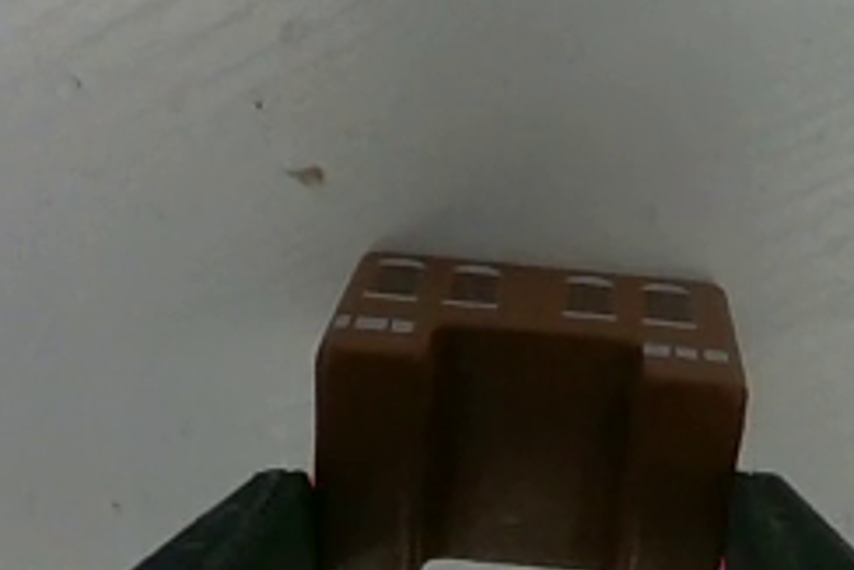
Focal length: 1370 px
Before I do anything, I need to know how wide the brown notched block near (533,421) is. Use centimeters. around 4.4 cm
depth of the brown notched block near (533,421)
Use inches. around 5.9 in
